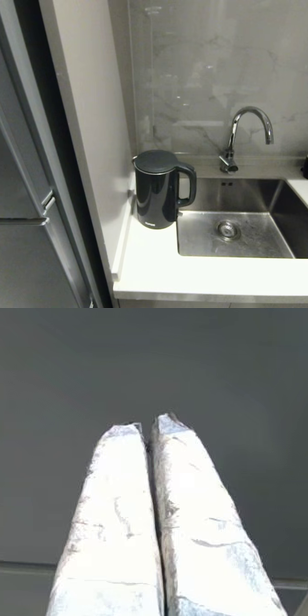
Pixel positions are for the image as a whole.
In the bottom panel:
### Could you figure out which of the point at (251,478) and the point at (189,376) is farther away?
point at (251,478)

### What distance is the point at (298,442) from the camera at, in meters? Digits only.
0.316

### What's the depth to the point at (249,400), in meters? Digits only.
0.293

